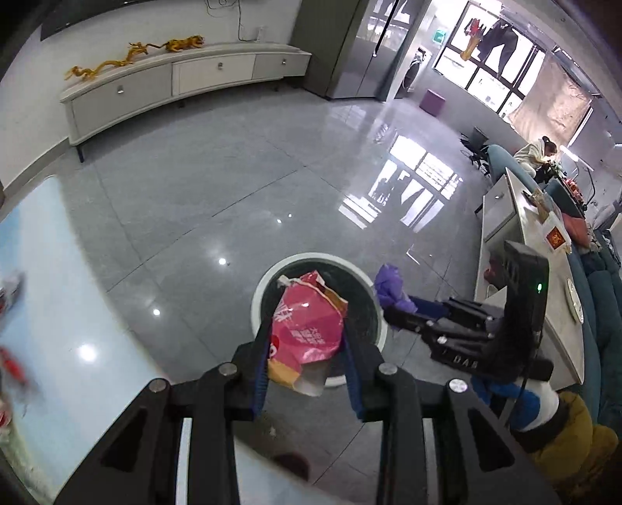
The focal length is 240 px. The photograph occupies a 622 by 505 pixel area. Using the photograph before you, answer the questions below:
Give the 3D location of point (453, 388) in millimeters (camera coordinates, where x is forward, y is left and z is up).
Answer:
(62, -50, -43)

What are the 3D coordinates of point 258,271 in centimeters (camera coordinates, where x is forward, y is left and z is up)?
(71.5, 14.7, -2.9)

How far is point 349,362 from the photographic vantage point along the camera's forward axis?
0.090m

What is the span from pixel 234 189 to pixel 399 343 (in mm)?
813

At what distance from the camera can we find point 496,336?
0.492 ft

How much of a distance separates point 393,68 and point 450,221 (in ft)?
6.501

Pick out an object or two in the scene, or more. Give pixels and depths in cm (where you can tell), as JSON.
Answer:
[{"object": "round white-rimmed trash bin", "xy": [264, 287], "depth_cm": 40.0}, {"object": "purple wrapper", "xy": [388, 283], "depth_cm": 21.5}, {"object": "light blue glass table", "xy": [58, 310]}, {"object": "seated person", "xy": [540, 152]}, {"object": "long white cabinet", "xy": [175, 85], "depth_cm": 92.3}, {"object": "grey counter", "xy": [559, 316]}]

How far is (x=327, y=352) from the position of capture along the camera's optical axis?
0.321ft

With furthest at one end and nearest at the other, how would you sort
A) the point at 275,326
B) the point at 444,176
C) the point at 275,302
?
the point at 444,176 → the point at 275,302 → the point at 275,326

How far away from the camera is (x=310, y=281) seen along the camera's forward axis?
132 millimetres

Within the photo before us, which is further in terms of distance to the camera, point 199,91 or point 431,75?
point 431,75

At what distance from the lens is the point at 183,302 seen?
1.960 feet

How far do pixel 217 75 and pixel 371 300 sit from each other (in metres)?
1.553

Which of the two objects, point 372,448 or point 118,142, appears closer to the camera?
point 372,448

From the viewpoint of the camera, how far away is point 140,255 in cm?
62.8

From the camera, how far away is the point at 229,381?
70 millimetres

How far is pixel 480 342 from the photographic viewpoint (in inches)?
5.88

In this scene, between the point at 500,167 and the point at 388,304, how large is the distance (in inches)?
84.47
